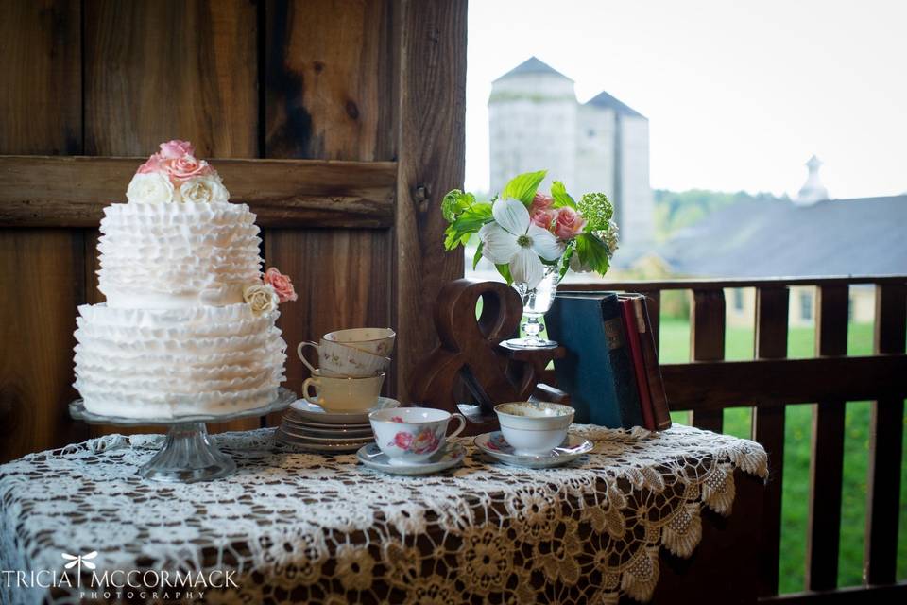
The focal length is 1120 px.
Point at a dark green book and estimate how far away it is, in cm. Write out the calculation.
Position in the image: (594, 359)
Edges: (573, 292), (616, 427)
Size in the image = √((616 - 573)² + (427 - 292)²) = 142 px
Physical size ≈ 19.7 cm
Depth = focal length · physical size / size in the image = 1120 · 19.7 / 142 = 155.4 cm
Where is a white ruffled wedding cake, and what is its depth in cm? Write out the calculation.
Position in the image: (180, 300)
Edges: (175, 417), (184, 143)
Size in the image = √((184 - 175)² + (417 - 143)²) = 274 px
Physical size ≈ 31.5 cm
Depth = focal length · physical size / size in the image = 1120 · 31.5 / 274 = 128.8 cm
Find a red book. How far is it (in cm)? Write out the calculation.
Position in the image: (638, 358)
Edges: (626, 298), (651, 430)
Size in the image = √((651 - 626)² + (430 - 298)²) = 134 px
Physical size ≈ 18.5 cm
Depth = focal length · physical size / size in the image = 1120 · 18.5 / 134 = 154.6 cm
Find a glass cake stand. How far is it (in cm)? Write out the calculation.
Position in the image: (184, 440)
Edges: (75, 418), (296, 399)
Size in the image = √((296 - 75)² + (418 - 399)²) = 222 px
Physical size ≈ 26.6 cm
Depth = focal length · physical size / size in the image = 1120 · 26.6 / 222 = 134.2 cm
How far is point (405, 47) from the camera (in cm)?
170.0
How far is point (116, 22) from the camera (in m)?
1.613
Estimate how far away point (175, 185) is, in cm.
131.0
